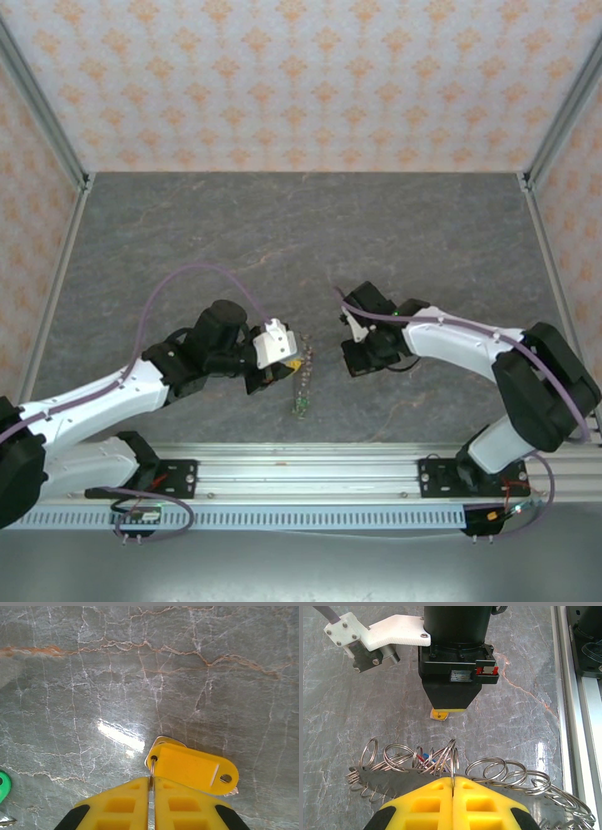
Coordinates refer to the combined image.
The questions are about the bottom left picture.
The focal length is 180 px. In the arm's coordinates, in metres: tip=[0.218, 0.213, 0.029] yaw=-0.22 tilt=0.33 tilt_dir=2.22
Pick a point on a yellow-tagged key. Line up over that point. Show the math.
Yellow-tagged key: at (191, 767)
Where the gripper would land: (155, 777)
Error right in the image ≈ 0.019 m
Error up in the image ≈ 0.009 m
Image right, in the arm's axes = (cos(yaw), sin(yaw)) = (cos(-0.22), sin(-0.22)) = (0.976, -0.218)
Image up, in the arm's axes = (-sin(yaw), cos(yaw)) = (0.218, 0.976)
Move = error right * image right + error up * image up = 0.019 * (0.976, -0.218) + 0.009 * (0.218, 0.976) = (0.021, 0.005) m
Target = tip + move = (0.218, 0.213) + (0.021, 0.005) = (0.239, 0.218) m
Distance to move = sqrt(0.021^2 + 0.005^2) = 0.022 m
Lined up before the move (within 0.02 m)? 0.022 >= 0.02, so no
